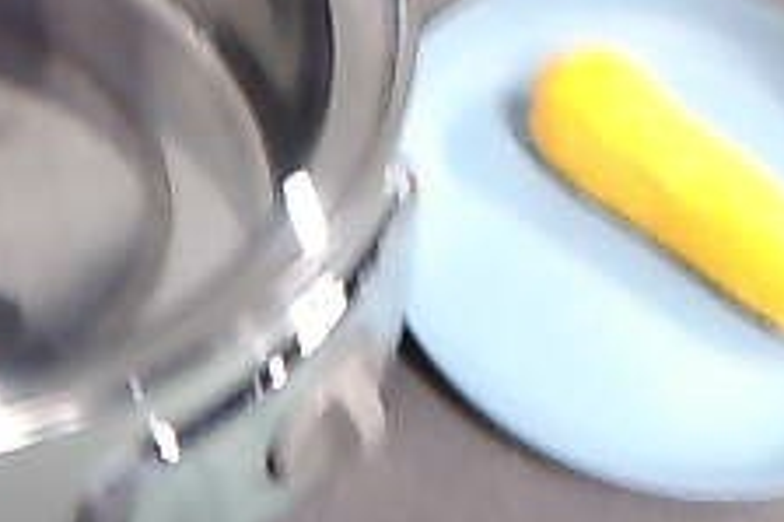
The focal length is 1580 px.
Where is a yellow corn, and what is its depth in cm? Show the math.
Pixel: (610, 127)
Edge pixels: (666, 251), (748, 150)
Apparent span = sqrt((748 - 666)**2 + (251 - 150)**2) = 130 px
Actual span ~ 4.1 cm
Distance from the camera = focal length * actual span / apparent span = 1580 * 4.1 / 130 = 49.8 cm
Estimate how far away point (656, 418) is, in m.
0.492
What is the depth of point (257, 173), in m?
0.442
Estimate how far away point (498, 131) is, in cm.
52.3
